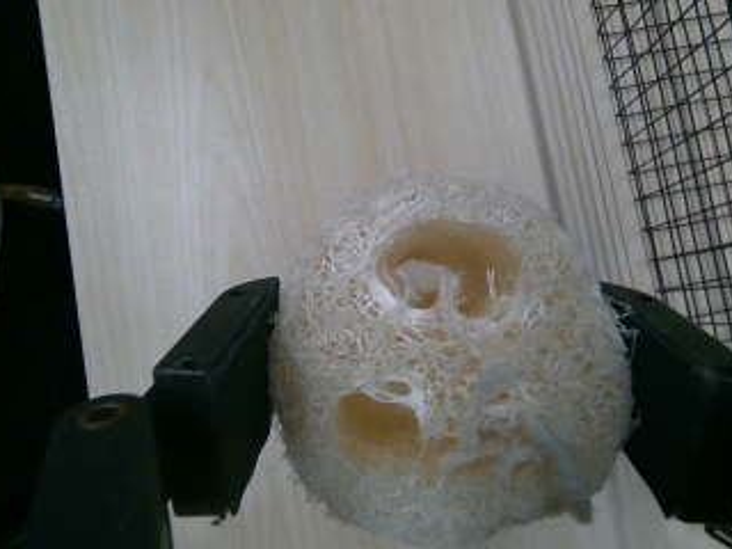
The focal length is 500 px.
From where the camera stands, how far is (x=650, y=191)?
0.215 metres

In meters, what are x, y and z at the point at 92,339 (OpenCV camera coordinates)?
(-0.114, 0.027, 0.212)

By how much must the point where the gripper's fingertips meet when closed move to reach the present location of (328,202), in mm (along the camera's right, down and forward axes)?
(-29, -38, 104)

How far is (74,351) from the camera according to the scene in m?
0.315

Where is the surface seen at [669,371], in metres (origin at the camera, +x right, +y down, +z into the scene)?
(0.045, 0.014, 0.071)

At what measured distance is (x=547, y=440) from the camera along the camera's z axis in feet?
0.235

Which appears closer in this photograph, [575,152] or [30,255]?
[575,152]

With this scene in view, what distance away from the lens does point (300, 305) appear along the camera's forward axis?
0.268 feet

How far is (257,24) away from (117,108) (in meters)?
0.072

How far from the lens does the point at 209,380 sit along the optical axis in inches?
2.62

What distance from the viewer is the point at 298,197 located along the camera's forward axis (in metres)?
0.217

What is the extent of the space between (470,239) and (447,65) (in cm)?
16.8

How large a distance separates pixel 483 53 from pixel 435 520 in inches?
8.09

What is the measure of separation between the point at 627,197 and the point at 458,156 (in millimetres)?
77

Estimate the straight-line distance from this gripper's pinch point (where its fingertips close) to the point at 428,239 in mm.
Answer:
33

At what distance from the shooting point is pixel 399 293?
7.8 cm

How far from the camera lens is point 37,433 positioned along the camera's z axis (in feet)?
0.976

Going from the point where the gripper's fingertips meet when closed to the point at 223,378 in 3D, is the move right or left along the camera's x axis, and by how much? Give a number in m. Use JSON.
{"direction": "left", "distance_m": 0.032}

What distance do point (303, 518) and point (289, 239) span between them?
4.58 inches

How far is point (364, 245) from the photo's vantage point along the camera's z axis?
80 mm

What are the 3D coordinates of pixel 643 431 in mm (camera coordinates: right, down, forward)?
(45, 25, 78)

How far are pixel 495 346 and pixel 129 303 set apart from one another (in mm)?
183

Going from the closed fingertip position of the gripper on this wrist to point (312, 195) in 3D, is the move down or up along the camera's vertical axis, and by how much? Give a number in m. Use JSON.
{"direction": "up", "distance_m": 0.041}

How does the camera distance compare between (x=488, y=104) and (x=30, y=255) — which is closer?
(x=488, y=104)

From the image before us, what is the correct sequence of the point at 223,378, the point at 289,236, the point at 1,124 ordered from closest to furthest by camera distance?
the point at 223,378, the point at 289,236, the point at 1,124

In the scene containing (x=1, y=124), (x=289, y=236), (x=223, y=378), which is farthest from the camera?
(x=1, y=124)
